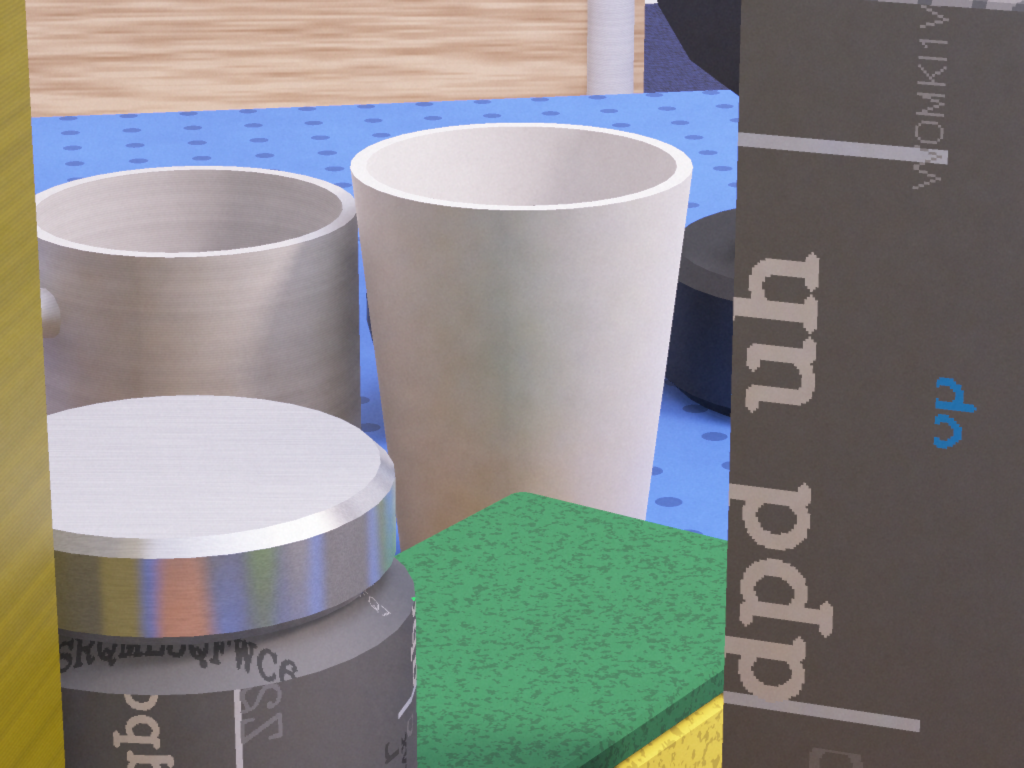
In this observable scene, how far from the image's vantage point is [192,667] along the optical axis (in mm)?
394

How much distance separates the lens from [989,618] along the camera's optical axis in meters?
0.409

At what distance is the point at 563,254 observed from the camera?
565mm

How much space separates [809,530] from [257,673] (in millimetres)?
79

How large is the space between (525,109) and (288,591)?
0.644 metres

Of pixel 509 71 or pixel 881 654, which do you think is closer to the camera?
pixel 881 654

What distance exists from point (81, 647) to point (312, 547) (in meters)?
0.033

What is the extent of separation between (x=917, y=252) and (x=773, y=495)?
4.1 centimetres

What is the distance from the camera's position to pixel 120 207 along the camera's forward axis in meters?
0.636

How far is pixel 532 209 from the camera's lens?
1.840ft

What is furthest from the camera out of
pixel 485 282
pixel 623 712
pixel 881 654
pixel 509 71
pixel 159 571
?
pixel 509 71

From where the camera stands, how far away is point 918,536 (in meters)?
0.409

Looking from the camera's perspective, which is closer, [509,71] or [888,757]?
[888,757]

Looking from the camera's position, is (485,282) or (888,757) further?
(485,282)

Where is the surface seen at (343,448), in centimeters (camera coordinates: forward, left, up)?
(42.1, 2.4, -0.9)

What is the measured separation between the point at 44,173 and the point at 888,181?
0.587 m

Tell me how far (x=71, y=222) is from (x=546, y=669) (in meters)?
0.185

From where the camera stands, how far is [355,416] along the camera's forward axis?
0.616 meters

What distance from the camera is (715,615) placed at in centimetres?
51.4

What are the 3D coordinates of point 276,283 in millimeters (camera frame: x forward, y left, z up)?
(585, 46, 19)

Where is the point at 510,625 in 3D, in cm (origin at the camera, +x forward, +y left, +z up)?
(50.9, 0.0, -4.1)

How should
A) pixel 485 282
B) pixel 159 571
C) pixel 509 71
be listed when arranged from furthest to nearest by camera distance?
pixel 509 71 > pixel 485 282 > pixel 159 571

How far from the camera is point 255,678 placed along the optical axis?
39.5 centimetres
